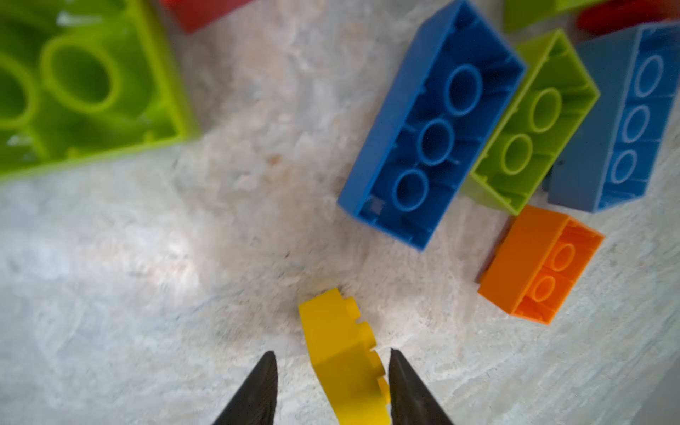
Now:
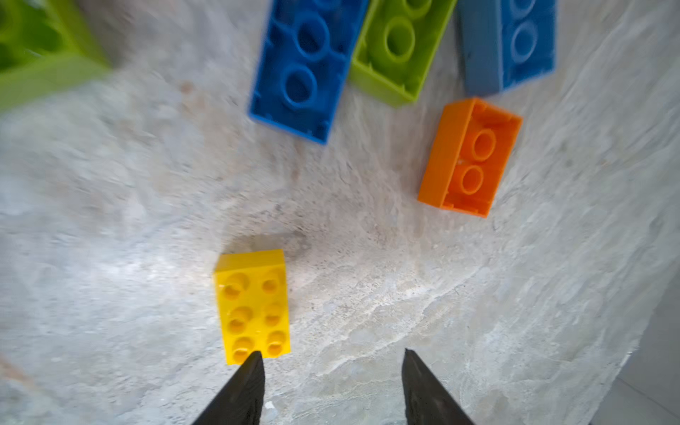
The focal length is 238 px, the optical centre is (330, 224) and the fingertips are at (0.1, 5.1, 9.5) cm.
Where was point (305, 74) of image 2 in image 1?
[418, 179]
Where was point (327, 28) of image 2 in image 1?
[452, 136]
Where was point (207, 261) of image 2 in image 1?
[254, 338]
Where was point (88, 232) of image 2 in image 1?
[129, 302]
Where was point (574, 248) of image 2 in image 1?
[598, 338]
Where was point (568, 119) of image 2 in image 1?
[622, 224]
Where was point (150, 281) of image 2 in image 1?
[188, 356]
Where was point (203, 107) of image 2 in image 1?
[286, 181]
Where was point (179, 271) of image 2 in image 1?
[222, 346]
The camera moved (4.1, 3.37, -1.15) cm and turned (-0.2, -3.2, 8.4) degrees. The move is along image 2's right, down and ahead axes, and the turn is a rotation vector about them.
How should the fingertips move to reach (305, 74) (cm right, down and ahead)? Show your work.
Same point in image 1: (418, 179)
Lens distortion: small
With the camera's turn undone = (418, 179) rotated by (0.2, 3.2, -8.4) degrees = (426, 164)
Disparity in x = 426 - 305 = 121 px
Pixels from centre = 426 - 330 = 96 px
Depth = (focal length * move right - pixels from centre * move ahead) / disparity = (238 * 4.1 - 96 * (-1.15)) / 121 = (975.8 - (-110.4)) / 121 = 1086.2 / 121 = 9.0 cm
Right of the camera ~ -0.9 cm
Down from the camera ~ -5.3 cm
Offset = (right, down, depth) - fingertips = (-0.9, -5.3, 9.0) - (0.1, 5.1, 9.5) = (-1.0, -10.4, -0.5) cm
Would the fingertips close on that exact spot? no
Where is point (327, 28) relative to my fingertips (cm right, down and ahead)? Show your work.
Same point in image 1: (452, 136)
Lens distortion: small
With the camera's turn undone = (452, 136) rotated by (0.2, 3.2, -8.4) degrees = (455, 114)
Disparity in x = 455 - 327 = 128 px
Pixels from centre = 455 - 330 = 125 px
Depth = (focal length * move right - pixels from centre * move ahead) / disparity = (238 * 4.1 - 125 * (-1.15)) / 128 = (975.8 - (-143.75)) / 128 = 1119.55 / 128 = 8.7 cm
Right of the camera ~ -0.1 cm
Down from the camera ~ -6.7 cm
Offset = (right, down, depth) - fingertips = (-0.1, -6.7, 8.7) - (0.1, 5.1, 9.5) = (-0.2, -11.8, -0.8) cm
Would the fingertips close on that exact spot? no
